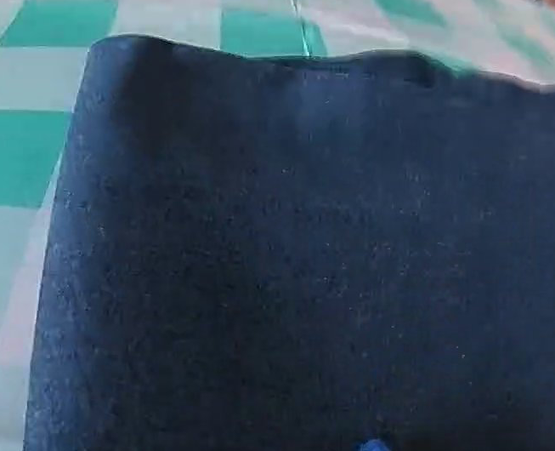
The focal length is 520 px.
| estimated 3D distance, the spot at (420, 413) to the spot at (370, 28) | 23 cm |
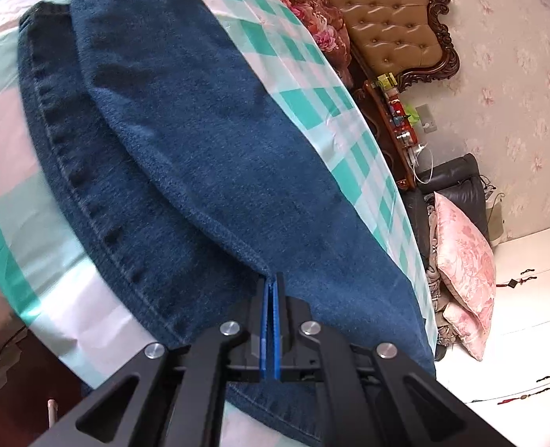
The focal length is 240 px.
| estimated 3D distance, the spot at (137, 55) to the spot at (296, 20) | 43 cm |
